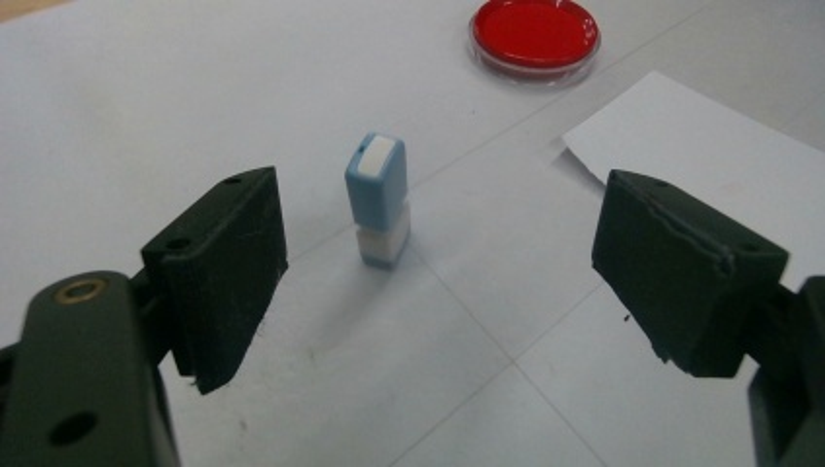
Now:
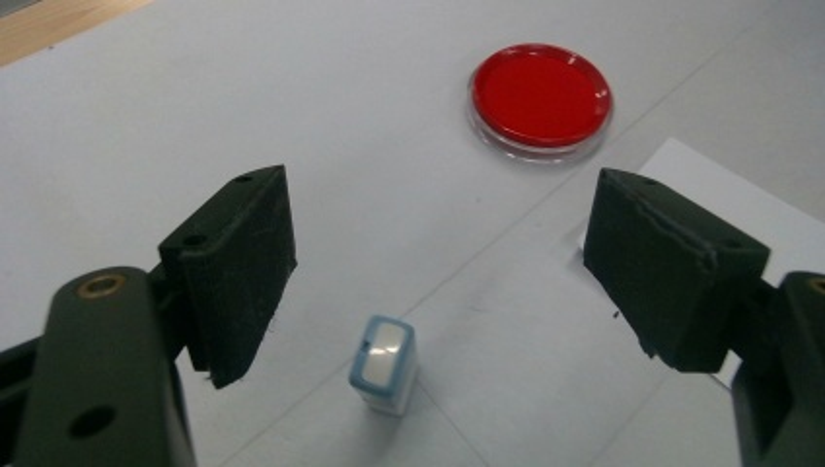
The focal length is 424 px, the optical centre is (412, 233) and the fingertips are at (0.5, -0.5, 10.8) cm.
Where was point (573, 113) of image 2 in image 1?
[563, 43]
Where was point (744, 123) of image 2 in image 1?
[723, 62]
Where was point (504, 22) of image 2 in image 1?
out of view
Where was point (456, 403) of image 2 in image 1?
[444, 265]
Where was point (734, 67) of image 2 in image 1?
[715, 20]
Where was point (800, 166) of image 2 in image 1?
[775, 96]
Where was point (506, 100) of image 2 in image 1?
[503, 34]
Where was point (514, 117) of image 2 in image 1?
[510, 46]
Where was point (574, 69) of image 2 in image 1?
[565, 11]
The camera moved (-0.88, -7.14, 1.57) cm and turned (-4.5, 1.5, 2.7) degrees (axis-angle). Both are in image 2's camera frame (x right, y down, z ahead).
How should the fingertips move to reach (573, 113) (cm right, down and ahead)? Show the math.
Same point in image 1: (563, 43)
Lens distortion: small
With the camera's turn undone = (563, 43) rotated by (4.5, -1.5, -2.7) degrees = (546, -4)
Disparity in y = -4 - 113 = -117 px
Pixels from centre = -4 - 233 = -237 px
Depth = (focal length × move down - pixels from centre × move ahead) / disparity = (424 × (-7.14) - (-237) × 1.57) / (-117) = (-3027.36 - (-372.09)) / (-117) = -2655.27 / (-117) = 22.7 cm
Right of the camera = (x - centre x) × depth / focal length = (573 - 412) × 22.7 / 424 = 8.6 cm
Down from the camera = (y - centre y) × depth / focal length = (113 - 233) × 22.7 / 424 = -6.4 cm
From the fingertips = (right, down, depth) - fingertips = (8.6, -6.4, 22.7) - (0.5, -0.5, 10.8) = (8.1, -5.9, 11.9) cm
Between the fingers? no
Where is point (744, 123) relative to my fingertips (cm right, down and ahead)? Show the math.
Same point in image 1: (723, 62)
Lens distortion: small
With the camera's turn undone = (723, 62) rotated by (4.5, -1.5, -2.7) degrees = (708, 11)
Disparity in y = 11 - 123 = -112 px
Pixels from centre = 11 - 233 = -222 px
Depth = (focal length × move down - pixels from centre × move ahead) / disparity = (424 × (-7.14) - (-222) × 1.57) / (-112) = (-3027.36 - (-348.54)) / (-112) = -2678.82 / (-112) = 23.9 cm
Right of the camera ≈ 18.9 cm
Down from the camera ≈ -6.3 cm
From the fingertips = (right, down, depth) - fingertips = (18.9, -6.3, 23.9) - (0.5, -0.5, 10.8) = (18.4, -5.8, 13.1) cm
Between the fingers? no
